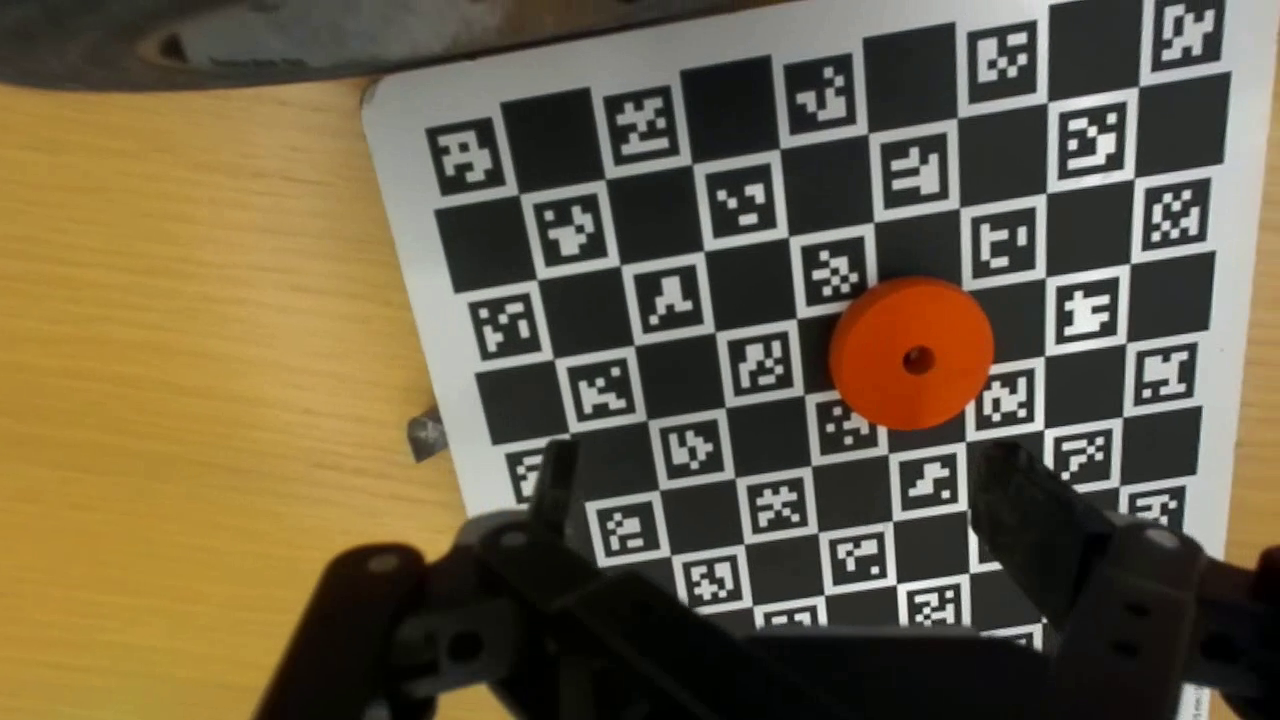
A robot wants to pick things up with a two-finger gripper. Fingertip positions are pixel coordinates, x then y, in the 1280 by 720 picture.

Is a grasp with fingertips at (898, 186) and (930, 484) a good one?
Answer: Yes

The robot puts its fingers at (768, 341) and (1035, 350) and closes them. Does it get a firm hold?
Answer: Yes

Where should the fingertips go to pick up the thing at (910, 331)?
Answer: [[820, 434], [990, 251]]

